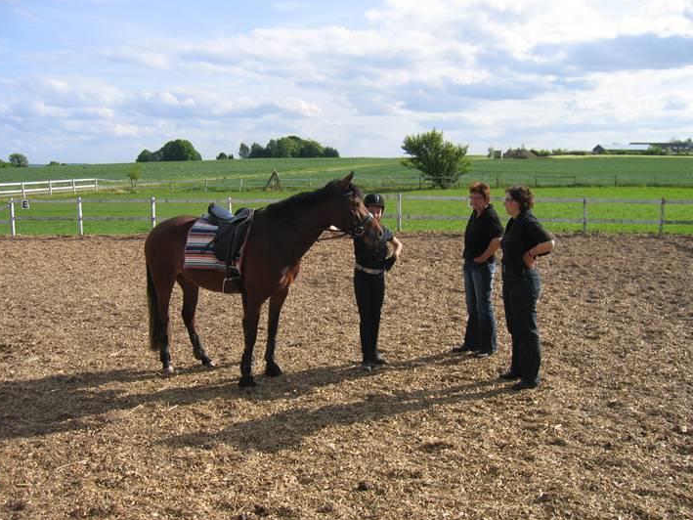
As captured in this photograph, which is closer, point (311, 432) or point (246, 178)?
point (311, 432)

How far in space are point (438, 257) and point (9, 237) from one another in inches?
494

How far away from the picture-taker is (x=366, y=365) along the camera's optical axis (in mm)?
6375

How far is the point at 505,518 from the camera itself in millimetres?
3573

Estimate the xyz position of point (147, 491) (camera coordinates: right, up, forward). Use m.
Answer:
(-1.26, -1.46, 3.91)

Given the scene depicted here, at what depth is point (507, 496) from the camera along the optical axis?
383 cm

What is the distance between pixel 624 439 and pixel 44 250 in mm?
14300

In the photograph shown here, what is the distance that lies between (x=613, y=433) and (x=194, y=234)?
4204 millimetres

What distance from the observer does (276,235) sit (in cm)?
590

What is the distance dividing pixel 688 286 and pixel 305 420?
7.98 meters

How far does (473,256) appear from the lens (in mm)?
6757

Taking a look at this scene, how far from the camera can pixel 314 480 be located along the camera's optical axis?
13.3ft

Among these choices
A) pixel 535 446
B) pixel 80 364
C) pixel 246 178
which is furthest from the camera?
pixel 246 178

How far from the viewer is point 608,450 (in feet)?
14.7

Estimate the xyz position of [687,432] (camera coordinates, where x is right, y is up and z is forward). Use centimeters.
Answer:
(262, -133, 475)

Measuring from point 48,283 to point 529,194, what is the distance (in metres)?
8.90

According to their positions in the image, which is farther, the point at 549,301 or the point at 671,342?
the point at 549,301

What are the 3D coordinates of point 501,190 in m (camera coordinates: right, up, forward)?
(10.92, 4.91, 43.35)

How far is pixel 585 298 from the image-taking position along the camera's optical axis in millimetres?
9550

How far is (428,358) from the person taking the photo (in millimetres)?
6846

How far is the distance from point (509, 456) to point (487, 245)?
2781 mm

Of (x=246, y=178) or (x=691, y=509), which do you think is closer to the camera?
(x=691, y=509)

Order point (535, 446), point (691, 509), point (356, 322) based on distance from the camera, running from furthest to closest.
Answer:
point (356, 322) → point (535, 446) → point (691, 509)
